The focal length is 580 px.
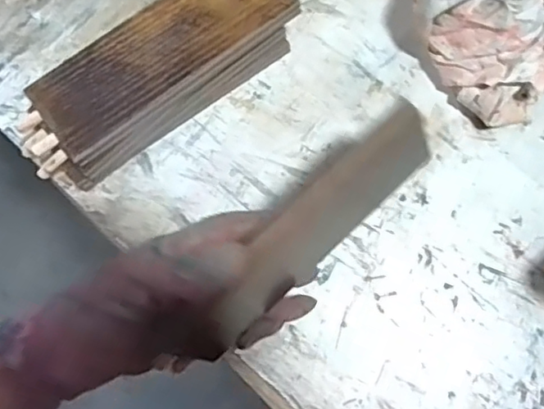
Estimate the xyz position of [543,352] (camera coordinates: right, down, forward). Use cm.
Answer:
(19.1, 10.4, 39.9)

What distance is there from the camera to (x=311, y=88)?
1.478 ft

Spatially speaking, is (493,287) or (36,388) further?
(493,287)

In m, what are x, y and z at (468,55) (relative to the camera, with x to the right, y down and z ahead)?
(0.140, -0.107, 0.400)

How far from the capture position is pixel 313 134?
1.461 feet

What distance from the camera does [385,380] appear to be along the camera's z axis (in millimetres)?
409

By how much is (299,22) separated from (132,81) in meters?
0.143

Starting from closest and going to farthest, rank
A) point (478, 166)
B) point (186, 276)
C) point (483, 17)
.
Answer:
point (186, 276) < point (483, 17) < point (478, 166)

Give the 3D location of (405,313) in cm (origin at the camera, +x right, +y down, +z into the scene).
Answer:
(9.5, 7.8, 41.5)

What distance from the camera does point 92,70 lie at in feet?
1.330

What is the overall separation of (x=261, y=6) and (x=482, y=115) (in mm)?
177

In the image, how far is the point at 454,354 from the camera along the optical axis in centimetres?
40.6

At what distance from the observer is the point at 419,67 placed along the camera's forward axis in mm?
446

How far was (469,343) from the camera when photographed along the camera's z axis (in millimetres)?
406

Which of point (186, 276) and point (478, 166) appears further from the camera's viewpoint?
point (478, 166)

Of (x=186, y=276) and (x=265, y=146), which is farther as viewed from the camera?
(x=265, y=146)

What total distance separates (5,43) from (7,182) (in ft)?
3.375

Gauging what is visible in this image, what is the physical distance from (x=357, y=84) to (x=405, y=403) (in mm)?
236

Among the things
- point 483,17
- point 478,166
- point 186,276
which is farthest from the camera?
point 478,166

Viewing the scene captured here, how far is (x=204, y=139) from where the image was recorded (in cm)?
45.3

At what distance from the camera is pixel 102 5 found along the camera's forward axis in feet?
1.585

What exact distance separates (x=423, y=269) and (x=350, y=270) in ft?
0.174

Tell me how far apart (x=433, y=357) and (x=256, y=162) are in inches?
7.45
